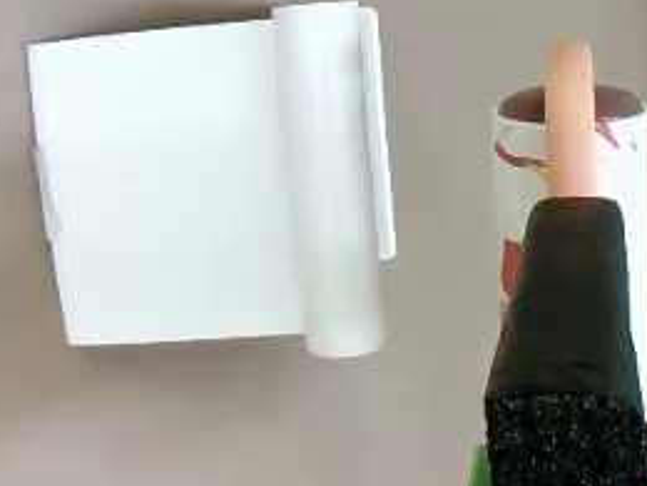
Camera distance of the stand near <200, 180>?
[A] 28.7 cm
[B] 52.1 cm
Answer: [A] 28.7 cm
From where this photo was taken, how far away is the surface at <297, 208>?
[A] 27.3 cm
[B] 16.8 cm
[C] 44.4 cm
[D] 72.0 cm
Answer: [A] 27.3 cm
Is the distance from the camera to the surface at <302, 81> greater than the distance to the surface at <598, 68>?
[A] Yes
[B] No
Answer: [B] No
What depth would a depth sensor at the camera report for the surface at <118, 325>?
[A] 30.4 cm
[B] 17.4 cm
[C] 53.0 cm
[D] 92.4 cm
Answer: [A] 30.4 cm
Tell me the distance between the camera and the surface at <272, 33>.
[A] 7.3 cm
[B] 14.1 cm
[C] 53.1 cm
[D] 27.4 cm
Answer: [D] 27.4 cm
